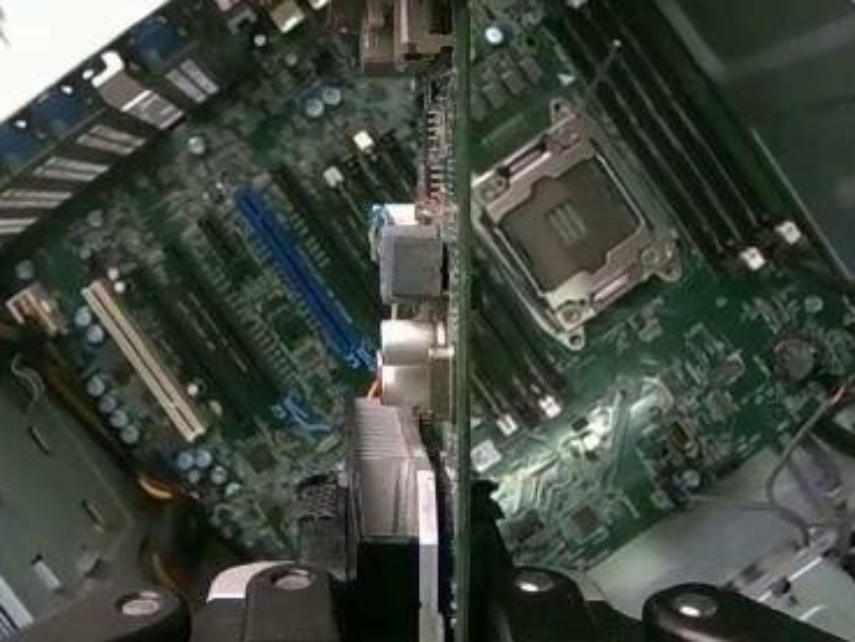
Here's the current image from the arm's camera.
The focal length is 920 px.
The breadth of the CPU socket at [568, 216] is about 7.5 cm.
